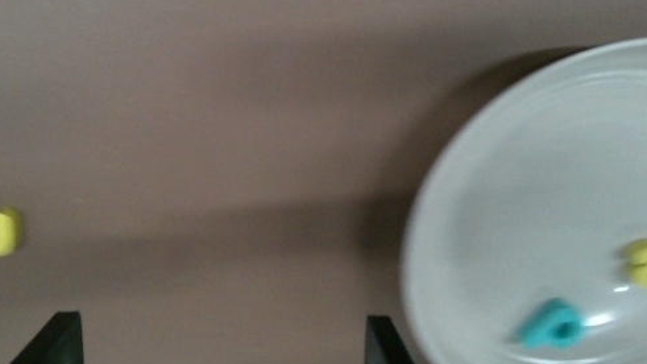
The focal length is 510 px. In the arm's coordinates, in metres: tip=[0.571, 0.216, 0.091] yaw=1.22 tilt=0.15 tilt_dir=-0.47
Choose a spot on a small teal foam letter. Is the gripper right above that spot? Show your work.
Small teal foam letter: pixel (551, 326)
Going straight down, the gripper lands at: (241, 211)
Offset right in the picture ~ 0.161 m
Offset up in the picture ~ -0.061 m
Picture right, in the arm's axes = (cos(yaw), sin(yaw)) = (cos(1.22), sin(1.22)) = (0.344, 0.939)
Picture up, in the arm's axes = (-sin(yaw), cos(yaw)) = (-0.939, 0.344)
Move = offset right * picture right + offset up * picture up = 0.161 * (0.344, 0.939) + (-0.061) * (-0.939, 0.344) = (0.113, 0.130) m
Goal = tip + move = (0.571, 0.216) + (0.113, 0.130) = (0.684, 0.346) m
Length of the move = sqrt(0.113**2 + 0.130**2) = 0.172 m
Lined up (within 0.02 m)? 0.172 >= 0.02, so no
